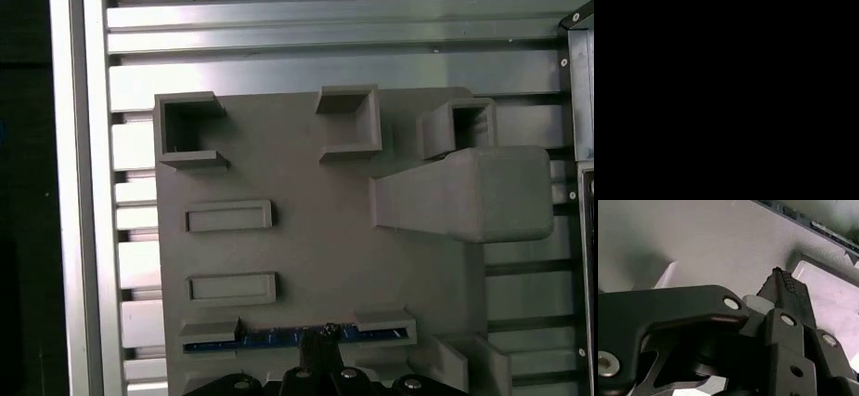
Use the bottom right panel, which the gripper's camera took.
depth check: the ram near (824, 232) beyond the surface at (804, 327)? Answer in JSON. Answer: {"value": true}
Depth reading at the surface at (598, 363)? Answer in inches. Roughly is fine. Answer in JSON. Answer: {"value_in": 3}
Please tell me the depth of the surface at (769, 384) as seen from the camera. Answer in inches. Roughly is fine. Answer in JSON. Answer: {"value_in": 3}
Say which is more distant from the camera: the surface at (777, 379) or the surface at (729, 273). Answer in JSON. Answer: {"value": "surface at (729, 273)"}
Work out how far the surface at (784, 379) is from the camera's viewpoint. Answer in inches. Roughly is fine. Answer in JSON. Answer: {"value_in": 4}
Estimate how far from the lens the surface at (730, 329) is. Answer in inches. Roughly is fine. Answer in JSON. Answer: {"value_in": 5}
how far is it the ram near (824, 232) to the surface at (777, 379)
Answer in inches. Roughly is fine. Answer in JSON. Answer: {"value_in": 6}
